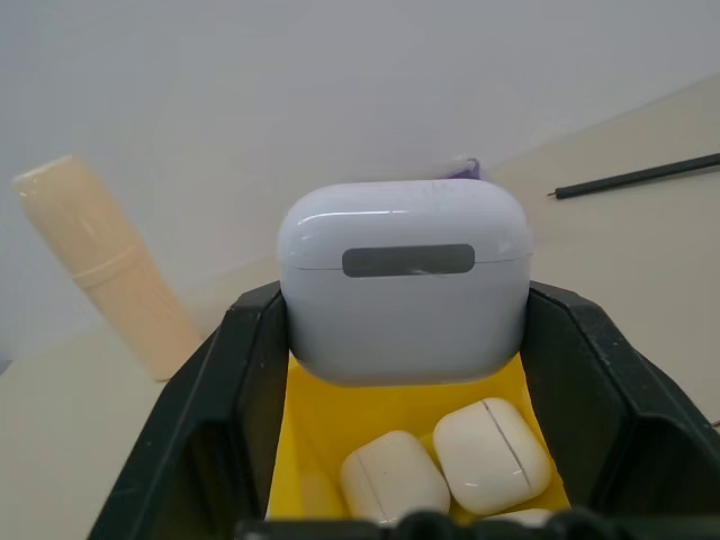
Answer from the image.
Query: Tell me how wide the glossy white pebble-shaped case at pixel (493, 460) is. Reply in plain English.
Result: The glossy white pebble-shaped case at pixel (493, 460) is roughly 4.0 centimetres across.
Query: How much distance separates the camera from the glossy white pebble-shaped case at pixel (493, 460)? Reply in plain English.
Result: The glossy white pebble-shaped case at pixel (493, 460) is at a depth of 18.0 centimetres.
